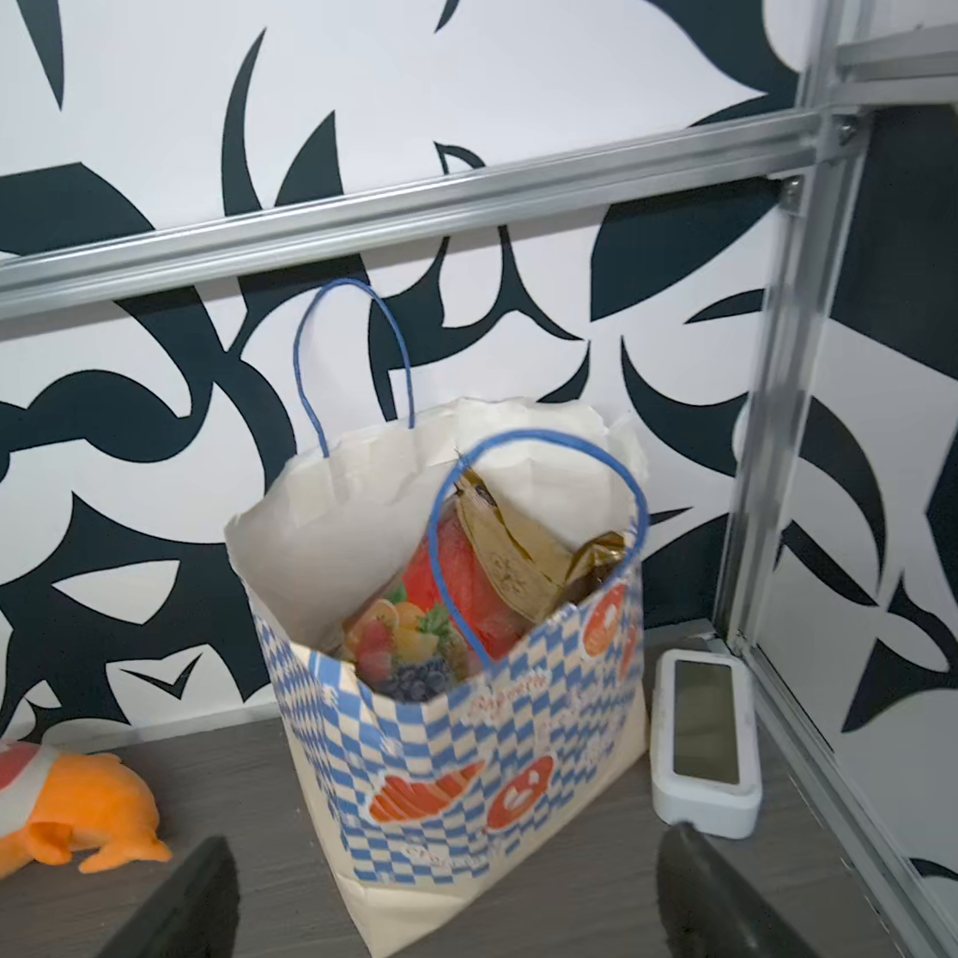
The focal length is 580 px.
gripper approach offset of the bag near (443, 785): 13.0 centimeters.
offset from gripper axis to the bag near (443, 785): Left by 0.8 centimeters and down by 13.9 centimeters.
